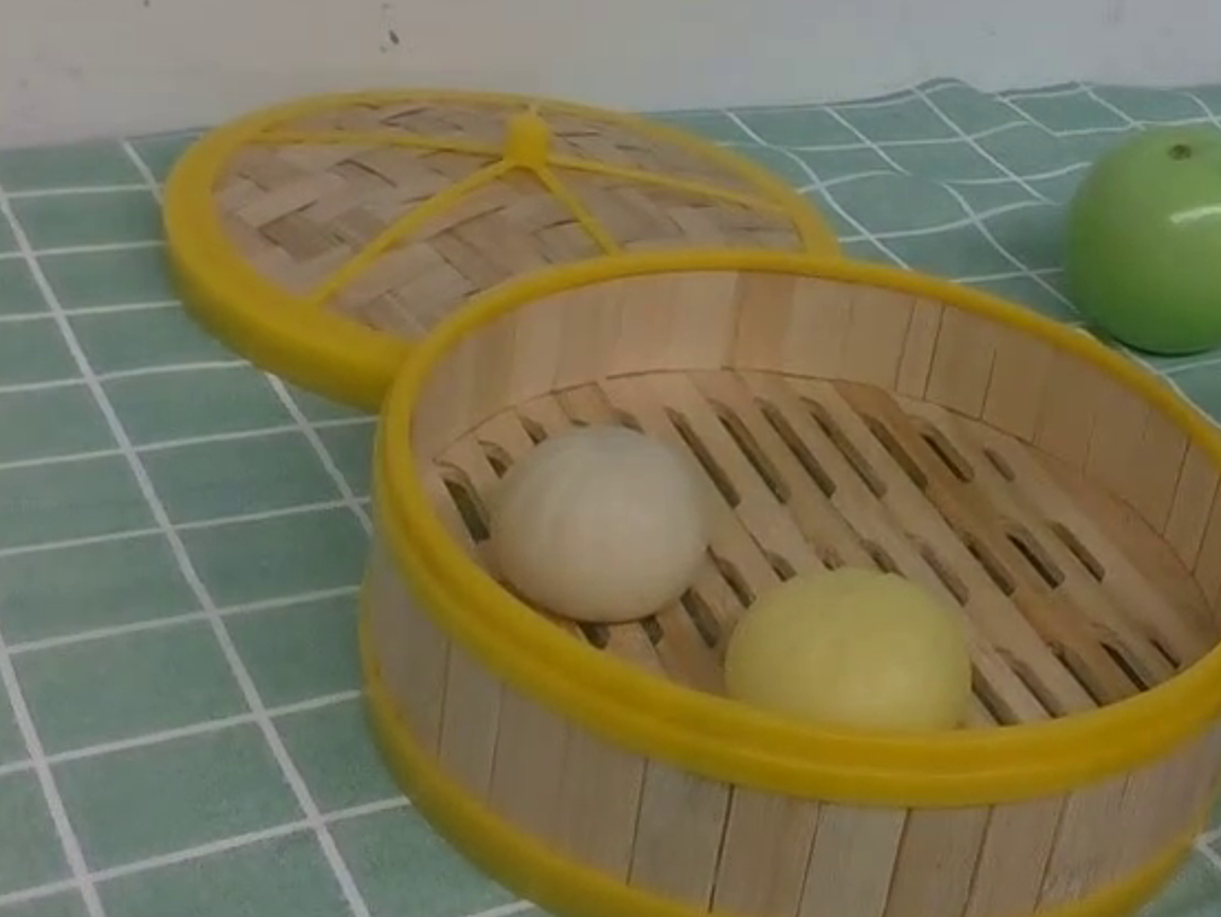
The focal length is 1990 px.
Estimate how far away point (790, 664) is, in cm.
41.9
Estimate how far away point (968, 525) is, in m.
0.538
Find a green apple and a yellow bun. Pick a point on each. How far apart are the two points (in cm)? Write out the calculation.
Green apple: pixel (1173, 236), depth ≈ 66.1 cm
Yellow bun: pixel (849, 651), depth ≈ 42.1 cm
Gap across the image ≈ 15.6 cm
Depth gap = 66.1 - 42.1 = 24.0 cm
Distance = sqrt(gap across the image^2 + depth gap^2) = sqrt(15.6^2 + 24.0^2) = 28.6 cm
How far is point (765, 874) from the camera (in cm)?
40.5
